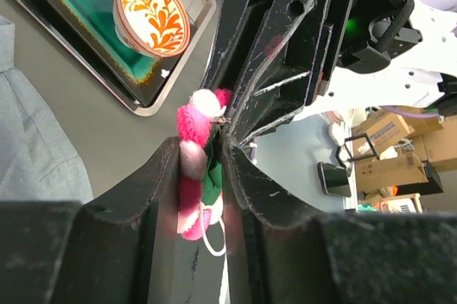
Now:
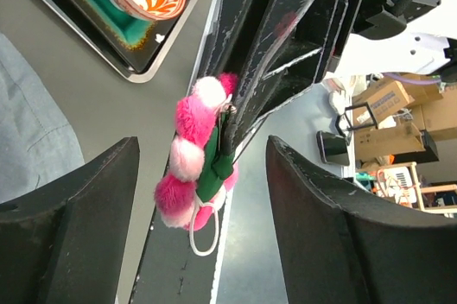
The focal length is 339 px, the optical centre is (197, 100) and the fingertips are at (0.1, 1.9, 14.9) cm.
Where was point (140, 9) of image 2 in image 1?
[147, 47]
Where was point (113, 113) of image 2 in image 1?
[120, 145]
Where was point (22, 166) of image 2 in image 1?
[35, 196]
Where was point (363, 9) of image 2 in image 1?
[349, 43]
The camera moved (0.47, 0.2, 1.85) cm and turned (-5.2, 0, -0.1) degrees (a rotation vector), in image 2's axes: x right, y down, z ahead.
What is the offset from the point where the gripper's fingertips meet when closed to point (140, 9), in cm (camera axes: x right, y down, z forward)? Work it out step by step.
Match in image 1: (147, 47)
Lens distortion: small
Corrected for the turn = (147, 47) rotated by (5.2, 0, 0.1) degrees = (146, 15)
Parallax in x = 146 − 140 = 6 px, too small to triangulate
Depth ≈ 37.8 cm
Right of the camera ≈ -6.5 cm
Down from the camera ≈ -10.2 cm
From the fingertips = (right, down, depth) − fingertips = (-6.5, -10.2, 37.8) − (0.1, 1.9, 14.9) = (-6.6, -12.1, 22.9) cm
Between the fingers? no
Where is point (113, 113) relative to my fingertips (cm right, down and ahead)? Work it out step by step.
Match in image 1: (120, 145)
Lens distortion: small
Corrected for the turn = (120, 145) rotated by (5.2, 0, 0.1) degrees = (121, 114)
Parallax in x = 121 − 113 = 8 px, too small to triangulate
Depth ≈ 39.5 cm
Right of the camera = (x − centre x) × depth ÷ focal length = (113 − 197) × 39.5 ÷ 339 = -9.8 cm
Down from the camera = (y − centre y) × depth ÷ focal length = (113 − 100) × 39.5 ÷ 339 = 1.5 cm
From the fingertips = (right, down, depth) − fingertips = (-9.8, 1.5, 39.5) − (0.1, 1.9, 14.9) = (-9.9, -0.4, 24.6) cm
Between the fingers? no
